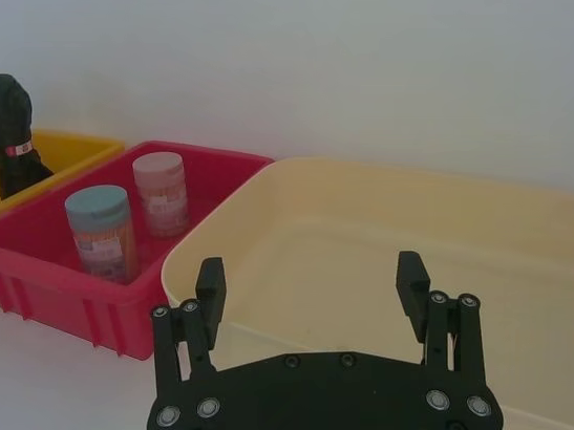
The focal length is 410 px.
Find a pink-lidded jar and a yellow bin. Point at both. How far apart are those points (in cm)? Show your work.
Pink-lidded jar: at (158, 170), depth: about 40.6 cm
Yellow bin: at (67, 152), depth: about 53.2 cm
Gap in the image plane: about 16.3 cm
Depth gap = 53.2 - 40.6 = 12.6 cm
Straight-line distance = sqrt(gap in the image plane^2 + depth gap^2) = sqrt(16.3^2 + 12.6^2) = 20.6 cm
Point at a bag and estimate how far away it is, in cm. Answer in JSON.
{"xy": [0, 102], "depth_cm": 40.5}
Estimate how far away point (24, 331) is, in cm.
32.7
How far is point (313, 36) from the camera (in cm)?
41.5
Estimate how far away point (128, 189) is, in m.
0.467
